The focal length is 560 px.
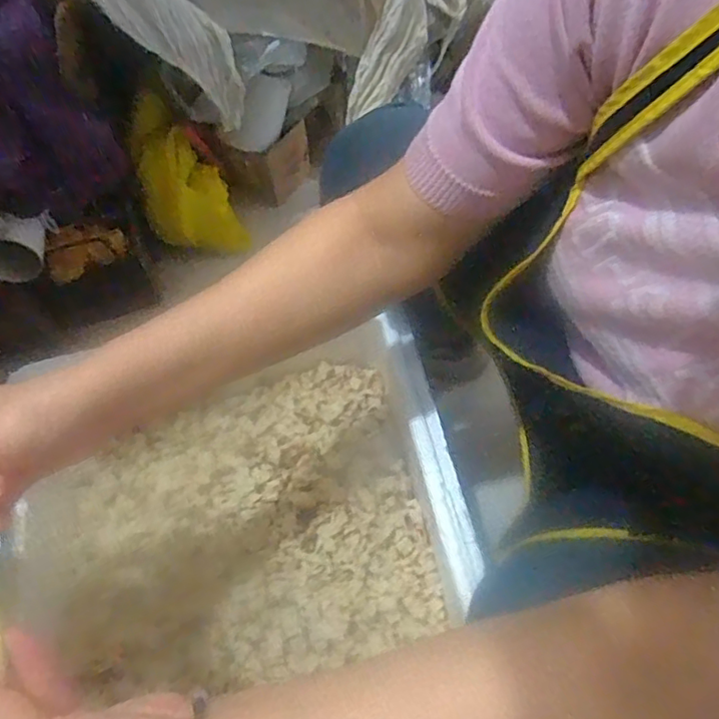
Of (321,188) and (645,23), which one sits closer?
(645,23)

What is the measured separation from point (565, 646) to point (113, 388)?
0.286 meters

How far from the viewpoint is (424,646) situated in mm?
296

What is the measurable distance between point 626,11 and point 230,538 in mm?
567

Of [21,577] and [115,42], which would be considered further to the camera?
[115,42]

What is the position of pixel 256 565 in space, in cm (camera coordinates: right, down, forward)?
(-10.9, 21.8, 59.9)

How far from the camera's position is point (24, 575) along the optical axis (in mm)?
549

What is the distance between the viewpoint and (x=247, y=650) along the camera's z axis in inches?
22.36

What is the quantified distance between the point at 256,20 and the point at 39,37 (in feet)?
0.865

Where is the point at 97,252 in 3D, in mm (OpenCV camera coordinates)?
(-372, -151, 800)

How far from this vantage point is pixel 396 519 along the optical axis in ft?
1.968

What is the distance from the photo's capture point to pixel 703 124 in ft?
0.763

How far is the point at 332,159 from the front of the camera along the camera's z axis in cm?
105.4

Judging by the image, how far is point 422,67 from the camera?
0.923 m

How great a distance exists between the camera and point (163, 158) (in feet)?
2.922

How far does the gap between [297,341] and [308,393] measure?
30.7cm

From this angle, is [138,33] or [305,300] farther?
[138,33]

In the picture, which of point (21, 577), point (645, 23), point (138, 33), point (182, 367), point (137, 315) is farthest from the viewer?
point (137, 315)

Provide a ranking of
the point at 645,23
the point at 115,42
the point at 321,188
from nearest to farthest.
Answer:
1. the point at 645,23
2. the point at 115,42
3. the point at 321,188

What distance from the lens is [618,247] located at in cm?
29.9

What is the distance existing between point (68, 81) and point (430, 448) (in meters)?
0.671

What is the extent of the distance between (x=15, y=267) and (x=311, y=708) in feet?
2.237

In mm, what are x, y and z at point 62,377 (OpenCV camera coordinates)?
(-177, 10, 336)
